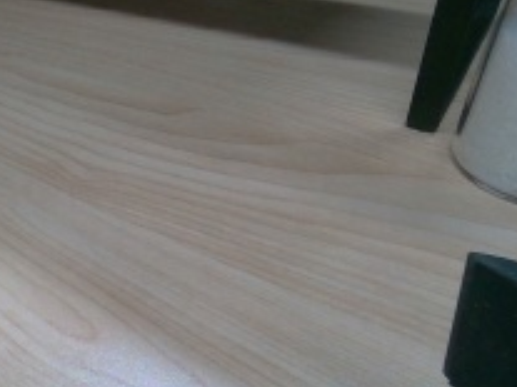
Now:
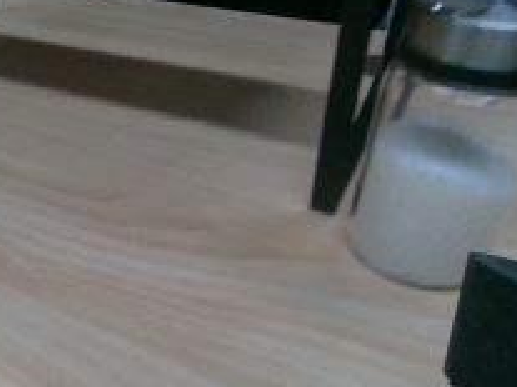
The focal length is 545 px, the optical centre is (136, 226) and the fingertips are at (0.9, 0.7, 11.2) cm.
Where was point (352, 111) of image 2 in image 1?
[461, 32]
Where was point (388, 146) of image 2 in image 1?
out of view
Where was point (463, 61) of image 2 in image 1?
out of view
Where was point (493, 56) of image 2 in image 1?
out of view
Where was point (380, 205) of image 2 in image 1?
[503, 108]
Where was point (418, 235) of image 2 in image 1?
out of view
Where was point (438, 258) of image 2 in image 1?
out of view
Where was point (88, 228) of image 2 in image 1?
[152, 141]
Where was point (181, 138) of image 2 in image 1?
[255, 57]
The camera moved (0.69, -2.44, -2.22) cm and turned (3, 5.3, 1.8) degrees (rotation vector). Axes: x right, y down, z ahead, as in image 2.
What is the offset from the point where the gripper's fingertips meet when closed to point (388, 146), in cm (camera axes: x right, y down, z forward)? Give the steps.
Same point in image 1: out of view, so can't triangulate
Depth by eye: about 20.1 cm
Right of the camera = (x - centre x) * depth / focal length = (388 - 136) * 20.1 / 545 = 9.3 cm
Down from the camera = (y - centre y) * depth / focal length = (146 - 226) * 20.1 / 545 = -3.0 cm
From the fingertips = (right, down, depth) - fingertips = (9.3, -3.0, 20.1) - (0.9, 0.7, 11.2) = (8.4, -3.7, 8.9) cm
Between the fingers? no
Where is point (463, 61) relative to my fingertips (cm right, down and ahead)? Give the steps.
Same point in image 1: out of view, so can't triangulate
Depth by eye: about 17.3 cm
Right of the camera = (x - centre x) * depth / focal length = (463 - 136) * 17.3 / 545 = 10.4 cm
Down from the camera = (y - centre y) * depth / focal length = (61 - 226) * 17.3 / 545 = -5.2 cm
From the fingertips = (right, down, depth) - fingertips = (10.4, -5.2, 17.3) - (0.9, 0.7, 11.2) = (9.5, -5.9, 6.1) cm
Between the fingers? no
